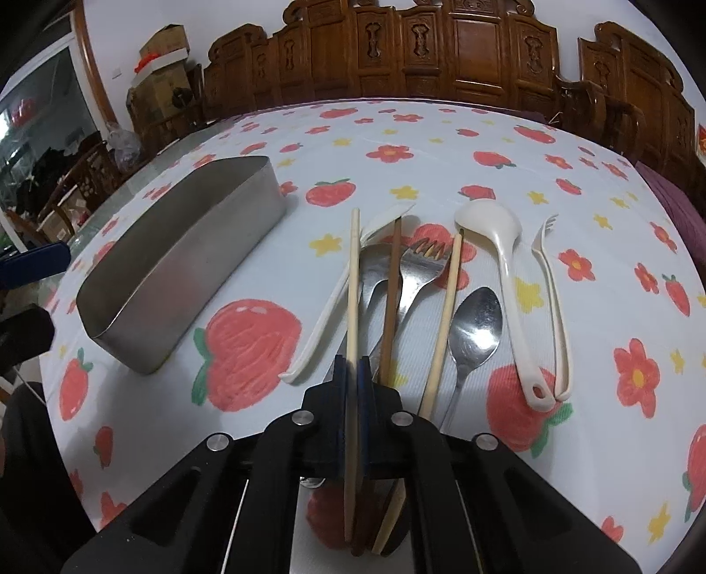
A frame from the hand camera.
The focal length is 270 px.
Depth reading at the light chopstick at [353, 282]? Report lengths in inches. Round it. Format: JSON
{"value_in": 6}
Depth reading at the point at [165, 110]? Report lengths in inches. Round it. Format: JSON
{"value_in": 47}
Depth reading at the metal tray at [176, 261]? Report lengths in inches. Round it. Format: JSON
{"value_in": 6}
